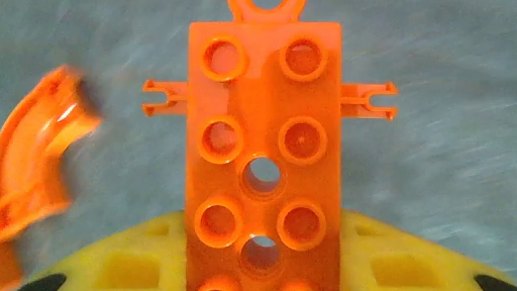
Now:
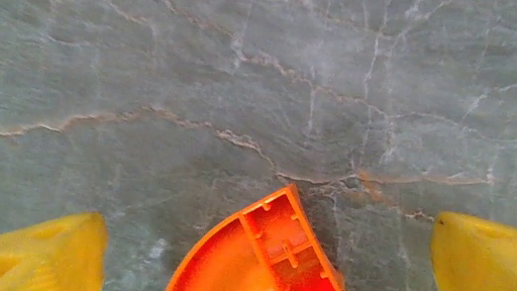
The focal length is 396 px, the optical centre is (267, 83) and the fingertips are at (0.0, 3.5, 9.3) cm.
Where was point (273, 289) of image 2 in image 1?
[53, 118]
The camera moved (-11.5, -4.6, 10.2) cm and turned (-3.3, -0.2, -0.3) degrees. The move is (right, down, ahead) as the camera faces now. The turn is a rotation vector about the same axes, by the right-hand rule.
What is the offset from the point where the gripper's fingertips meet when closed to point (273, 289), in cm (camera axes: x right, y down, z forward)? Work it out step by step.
Same point in image 1: (53, 118)
Lens distortion: small
Corrected for the turn = (53, 118) rotated by (3.3, 0.2, 0.3) degrees = (55, 94)
Shift in x = 55 - 273 = -218 px
Pixels from centre = 55 - 267 = -212 px
Depth = (focal length * move right - pixels from centre * move ahead) / shift = (396 * (-11.5) - (-212) * 10.2) / (-218) = (-4554 - (-2162.4)) / (-218) = -2391.6 / (-218) = 11.0 cm
Right of the camera = (x - centre x) * depth / focal length = (273 - 267) * 11.0 / 396 = 0.2 cm
Down from the camera = (y - centre y) * depth / focal length = (289 - 83) * 11.0 / 396 = 5.7 cm
From the fingertips = (right, down, depth) - fingertips = (0.2, 5.7, 11.0) - (0.0, 3.5, 9.3) = (0.2, 2.2, 1.7) cm
Between the fingers? no
